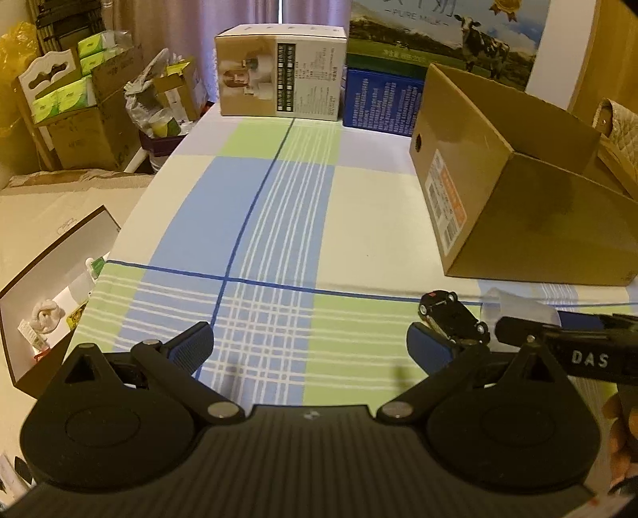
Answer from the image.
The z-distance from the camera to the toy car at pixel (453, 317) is 8 inches.
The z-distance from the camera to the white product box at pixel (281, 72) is 14 inches.
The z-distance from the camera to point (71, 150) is 29 inches.
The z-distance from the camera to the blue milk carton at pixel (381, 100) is 14 inches.
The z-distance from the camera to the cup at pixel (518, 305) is 8 inches.
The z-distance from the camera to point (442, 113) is 10 inches.
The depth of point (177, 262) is 9 inches.
